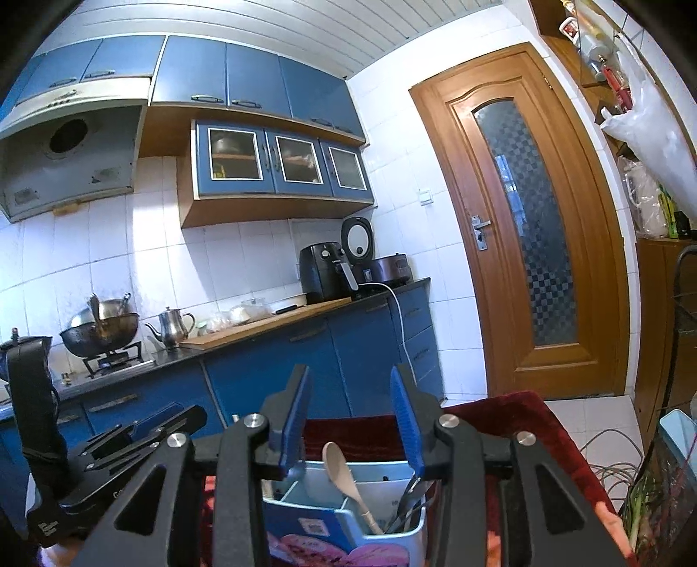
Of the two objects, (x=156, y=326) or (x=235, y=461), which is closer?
(x=235, y=461)

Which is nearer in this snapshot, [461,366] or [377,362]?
[377,362]

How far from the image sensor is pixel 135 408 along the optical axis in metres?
0.470

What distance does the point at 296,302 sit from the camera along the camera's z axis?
1.174m

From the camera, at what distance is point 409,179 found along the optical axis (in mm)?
1428

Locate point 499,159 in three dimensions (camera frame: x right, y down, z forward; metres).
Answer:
(0.752, -0.720, 1.047)

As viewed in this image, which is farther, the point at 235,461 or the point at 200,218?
the point at 200,218

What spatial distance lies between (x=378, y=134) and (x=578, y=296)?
1.493 meters

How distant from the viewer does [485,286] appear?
1.260 metres

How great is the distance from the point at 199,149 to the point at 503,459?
4.016 ft

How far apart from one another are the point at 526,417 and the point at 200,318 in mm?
1226

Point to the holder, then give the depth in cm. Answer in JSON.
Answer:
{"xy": [348, 528], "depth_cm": 15.0}

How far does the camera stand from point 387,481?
0.670ft

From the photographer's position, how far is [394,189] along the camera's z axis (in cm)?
151.0

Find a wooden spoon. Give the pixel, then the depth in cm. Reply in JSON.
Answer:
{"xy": [344, 471], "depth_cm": 20.7}

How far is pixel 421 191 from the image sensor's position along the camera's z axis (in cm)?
140.0

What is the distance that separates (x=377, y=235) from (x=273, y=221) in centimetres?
65.7

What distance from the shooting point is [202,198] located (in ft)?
2.819

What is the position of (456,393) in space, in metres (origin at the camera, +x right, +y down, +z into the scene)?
(0.673, 0.569, 1.513)
